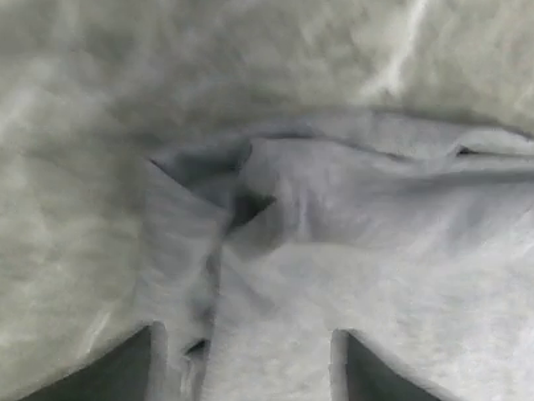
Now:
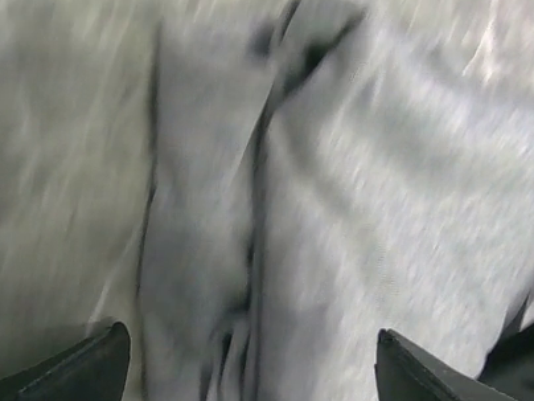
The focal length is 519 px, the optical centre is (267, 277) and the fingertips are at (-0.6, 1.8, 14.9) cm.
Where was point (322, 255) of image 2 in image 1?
[261, 335]
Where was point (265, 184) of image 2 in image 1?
[217, 283]
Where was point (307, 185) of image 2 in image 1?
[249, 291]
